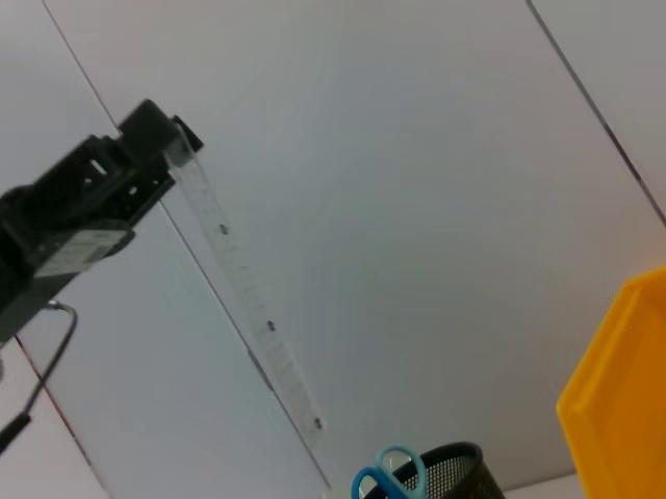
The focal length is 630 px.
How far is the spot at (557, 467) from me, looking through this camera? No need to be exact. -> 51 cm
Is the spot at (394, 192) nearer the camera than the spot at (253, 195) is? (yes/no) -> yes
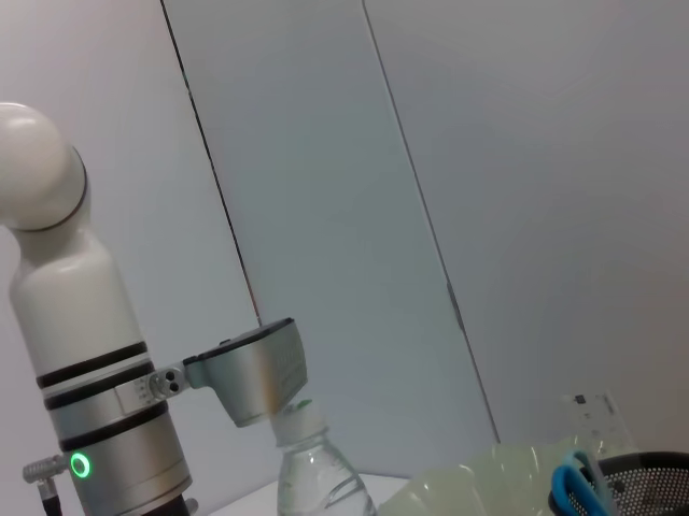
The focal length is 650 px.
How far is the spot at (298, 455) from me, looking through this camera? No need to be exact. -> 38 cm
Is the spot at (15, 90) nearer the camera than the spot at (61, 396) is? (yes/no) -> no
